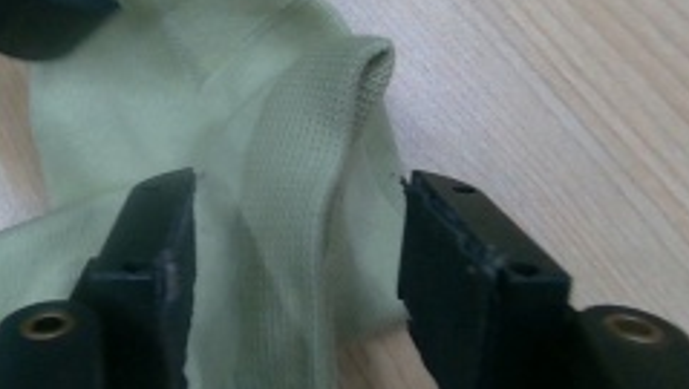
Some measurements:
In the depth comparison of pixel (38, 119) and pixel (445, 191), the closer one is pixel (445, 191).
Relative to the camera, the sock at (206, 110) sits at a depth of 0.127 m.
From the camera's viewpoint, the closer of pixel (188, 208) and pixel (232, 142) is pixel (188, 208).
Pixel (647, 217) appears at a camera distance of 0.148 m.
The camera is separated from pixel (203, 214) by 0.109 m.
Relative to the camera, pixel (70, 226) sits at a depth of 0.115 m.
